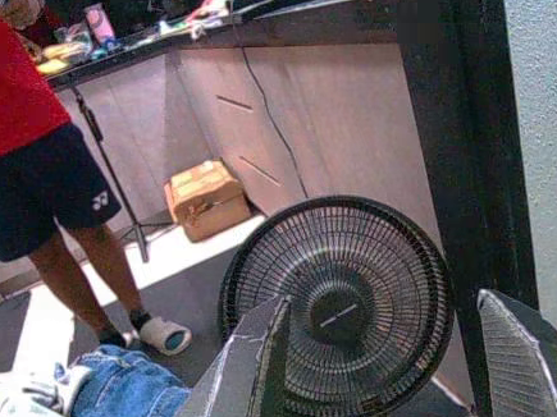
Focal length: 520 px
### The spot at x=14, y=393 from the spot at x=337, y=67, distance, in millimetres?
around 669 millimetres

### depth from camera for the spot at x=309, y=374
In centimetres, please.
around 74.2 centimetres

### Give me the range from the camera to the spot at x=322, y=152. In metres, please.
around 1.147 metres

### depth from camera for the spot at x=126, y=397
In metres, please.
around 0.519 metres

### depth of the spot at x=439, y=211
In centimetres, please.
around 64.2 centimetres

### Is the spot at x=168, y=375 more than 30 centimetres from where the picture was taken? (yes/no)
yes

